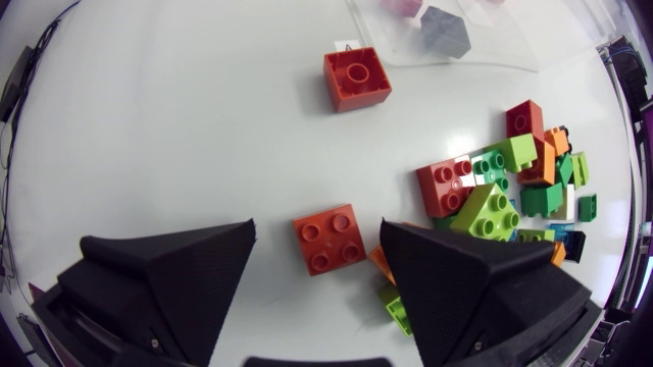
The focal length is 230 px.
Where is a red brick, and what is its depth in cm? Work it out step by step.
Location: (329, 240)
Edge pixels: (300, 248), (358, 231)
Size in the image = √((358 - 300)² + (248 - 231)²) = 60 px
True size ≈ 3.0 cm
Distance = focal length × true size / size in the image = 230 × 3.0 / 60 = 11.5 cm
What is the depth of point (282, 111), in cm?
14.1
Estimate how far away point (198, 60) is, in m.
0.146
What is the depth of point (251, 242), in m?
0.101
